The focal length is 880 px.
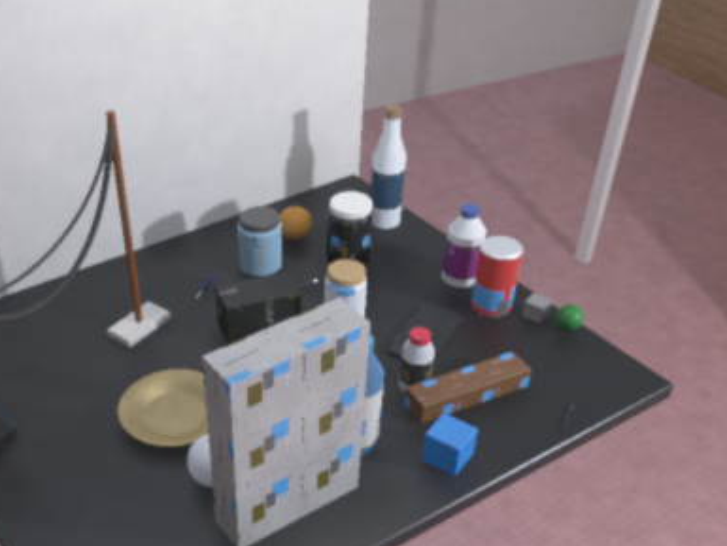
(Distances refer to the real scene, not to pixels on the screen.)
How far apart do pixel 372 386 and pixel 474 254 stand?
0.46m

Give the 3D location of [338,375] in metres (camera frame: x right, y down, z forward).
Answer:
(-0.028, 0.121, 1.044)

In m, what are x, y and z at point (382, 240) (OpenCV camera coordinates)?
(0.034, -0.058, 1.707)

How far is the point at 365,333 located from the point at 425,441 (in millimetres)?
258

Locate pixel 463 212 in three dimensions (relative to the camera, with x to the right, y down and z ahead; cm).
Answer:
(16.4, -9.7, 153.4)

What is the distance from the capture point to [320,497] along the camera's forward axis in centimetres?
114.9

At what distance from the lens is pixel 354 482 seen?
1.18m

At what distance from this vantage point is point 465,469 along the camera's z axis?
1236 millimetres

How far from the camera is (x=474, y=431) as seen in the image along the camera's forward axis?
122.7 cm

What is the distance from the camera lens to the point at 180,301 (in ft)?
4.99

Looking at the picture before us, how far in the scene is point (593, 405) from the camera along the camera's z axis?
1361 mm

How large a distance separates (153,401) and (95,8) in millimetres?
621

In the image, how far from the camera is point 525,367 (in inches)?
53.95

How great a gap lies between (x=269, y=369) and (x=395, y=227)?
2.714 ft

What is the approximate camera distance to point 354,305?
141.1cm

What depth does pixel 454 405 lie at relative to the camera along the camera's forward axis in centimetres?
132.0
